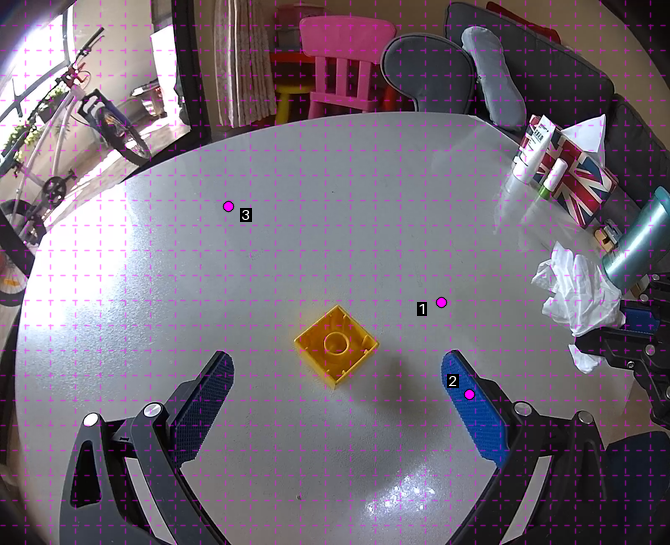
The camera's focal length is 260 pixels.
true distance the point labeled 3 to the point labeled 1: 8 in
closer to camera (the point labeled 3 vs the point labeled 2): the point labeled 2
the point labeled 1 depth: 7 in
